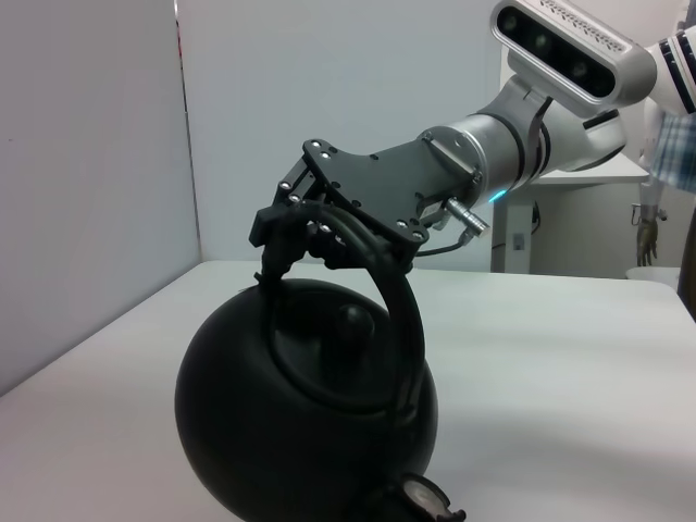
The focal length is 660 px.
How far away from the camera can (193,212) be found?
91.3cm

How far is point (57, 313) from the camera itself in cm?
64.8

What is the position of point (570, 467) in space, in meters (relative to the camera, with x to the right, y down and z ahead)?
(0.154, 0.137, 0.448)

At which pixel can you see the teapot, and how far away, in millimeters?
[303,402], 263 millimeters

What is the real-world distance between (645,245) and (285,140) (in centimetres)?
202.4

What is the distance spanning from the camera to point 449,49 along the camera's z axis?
0.779 meters

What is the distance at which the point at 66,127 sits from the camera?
648mm

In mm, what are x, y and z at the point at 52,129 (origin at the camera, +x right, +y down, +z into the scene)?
(-270, -126, 628)

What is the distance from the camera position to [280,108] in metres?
0.851

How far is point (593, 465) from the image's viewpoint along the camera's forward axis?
449mm

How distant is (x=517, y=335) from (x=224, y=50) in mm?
503

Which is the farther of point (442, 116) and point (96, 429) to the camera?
point (442, 116)

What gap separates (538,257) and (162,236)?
1891 mm

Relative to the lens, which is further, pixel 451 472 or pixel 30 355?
pixel 30 355

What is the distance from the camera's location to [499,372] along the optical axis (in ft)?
1.907

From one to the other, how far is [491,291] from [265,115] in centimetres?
36.3

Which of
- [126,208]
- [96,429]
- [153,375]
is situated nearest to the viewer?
[96,429]

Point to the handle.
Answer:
(398, 317)

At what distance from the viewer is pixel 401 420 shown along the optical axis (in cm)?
26.6
